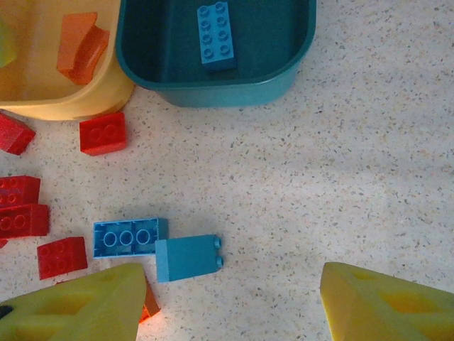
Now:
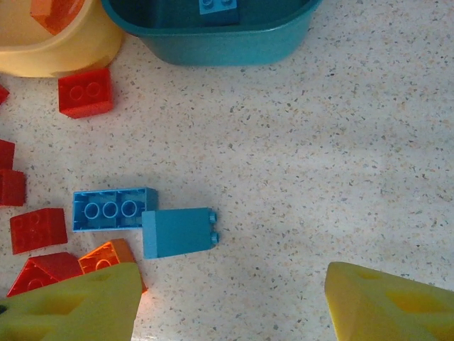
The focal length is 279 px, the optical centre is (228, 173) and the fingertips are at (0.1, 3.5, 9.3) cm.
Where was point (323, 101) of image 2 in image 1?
[313, 136]
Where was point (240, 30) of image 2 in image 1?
[236, 84]
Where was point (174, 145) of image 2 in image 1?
[182, 177]
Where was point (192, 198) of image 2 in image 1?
[198, 226]
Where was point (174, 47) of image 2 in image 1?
[180, 95]
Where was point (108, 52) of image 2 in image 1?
[123, 97]
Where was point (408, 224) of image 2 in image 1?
[394, 245]
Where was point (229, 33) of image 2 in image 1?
[228, 85]
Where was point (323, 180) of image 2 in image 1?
[316, 207]
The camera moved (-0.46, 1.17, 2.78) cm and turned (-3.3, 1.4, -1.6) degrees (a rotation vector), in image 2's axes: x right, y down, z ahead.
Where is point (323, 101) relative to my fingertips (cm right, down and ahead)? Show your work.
In image 1: (313, 136)
Lens distortion: small
Without the rotation = (313, 136) rotated by (3.3, -1.4, 1.6) degrees = (308, 122)
Shift in y = 122 - 101 = 21 px
Pixels from centre = 122 - 173 = -51 px
Depth = (focal length * move down - pixels from centre * move ahead) / shift = (279 * 1.17 - (-51) * 2.78) / 21 = (326.43 - (-141.78)) / 21 = 468.21 / 21 = 22.3 cm
Right of the camera = (x - centre x) * depth / focal length = (323 - 228) * 22.3 / 279 = 7.6 cm
Down from the camera = (y - centre y) * depth / focal length = (101 - 173) * 22.3 / 279 = -5.8 cm
From the fingertips = (right, down, depth) - fingertips = (7.6, -5.8, 22.3) - (0.1, 3.5, 9.3) = (7.5, -9.3, 13.0) cm
Between the fingers? no
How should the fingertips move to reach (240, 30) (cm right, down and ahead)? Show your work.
In image 1: (236, 84)
Lens distortion: small
Without the rotation = (236, 84) rotated by (3.3, -1.4, 1.6) degrees = (232, 66)
Shift in y = 66 - 30 = 36 px
Pixels from centre = 66 - 173 = -107 px
Depth = (focal length * move down - pixels from centre * move ahead) / shift = (279 * 1.17 - (-107) * 2.78) / 36 = (326.43 - (-297.46)) / 36 = 623.89 / 36 = 17.3 cm
Right of the camera = (x - centre x) * depth / focal length = (240 - 228) * 17.3 / 279 = 0.7 cm
Down from the camera = (y - centre y) * depth / focal length = (30 - 173) * 17.3 / 279 = -8.9 cm
From the fingertips = (right, down, depth) - fingertips = (0.7, -8.9, 17.3) - (0.1, 3.5, 9.3) = (0.6, -12.4, 8.0) cm
Between the fingers? no
